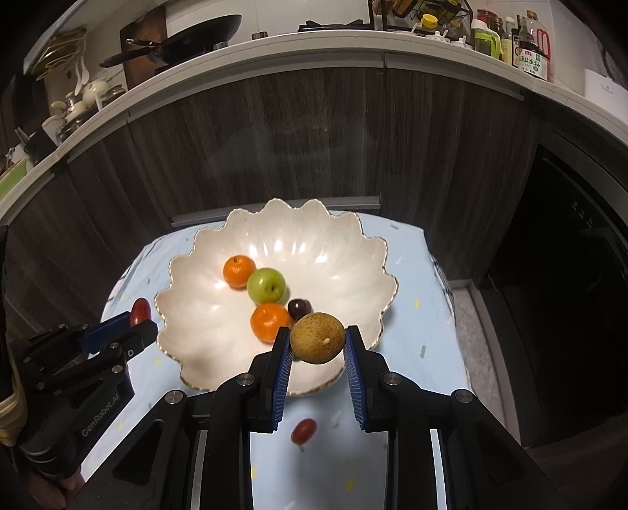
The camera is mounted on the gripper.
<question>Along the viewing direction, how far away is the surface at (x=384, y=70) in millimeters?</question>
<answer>334 mm.</answer>
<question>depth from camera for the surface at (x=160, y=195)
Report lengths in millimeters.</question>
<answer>546 mm.</answer>
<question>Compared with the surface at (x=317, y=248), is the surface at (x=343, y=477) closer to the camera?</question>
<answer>Yes.</answer>
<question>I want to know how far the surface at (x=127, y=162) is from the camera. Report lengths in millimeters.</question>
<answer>454 mm.</answer>
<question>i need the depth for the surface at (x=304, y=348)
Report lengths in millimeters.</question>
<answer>106 mm.</answer>
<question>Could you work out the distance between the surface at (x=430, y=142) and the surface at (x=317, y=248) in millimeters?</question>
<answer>367 mm.</answer>
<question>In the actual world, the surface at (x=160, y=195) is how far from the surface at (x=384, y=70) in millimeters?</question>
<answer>627 mm.</answer>
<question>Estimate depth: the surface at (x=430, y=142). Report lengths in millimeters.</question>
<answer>442 mm.</answer>
